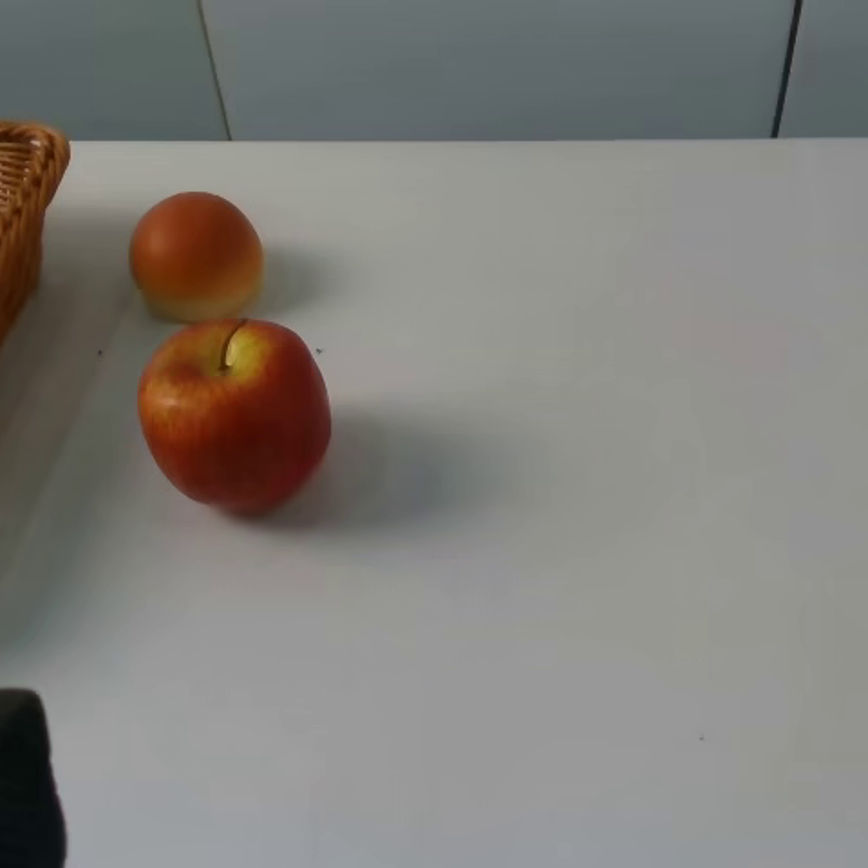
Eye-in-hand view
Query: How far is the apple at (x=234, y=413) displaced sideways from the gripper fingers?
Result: left by 8.3 cm
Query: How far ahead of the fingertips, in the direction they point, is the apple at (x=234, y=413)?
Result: approx. 29.9 cm
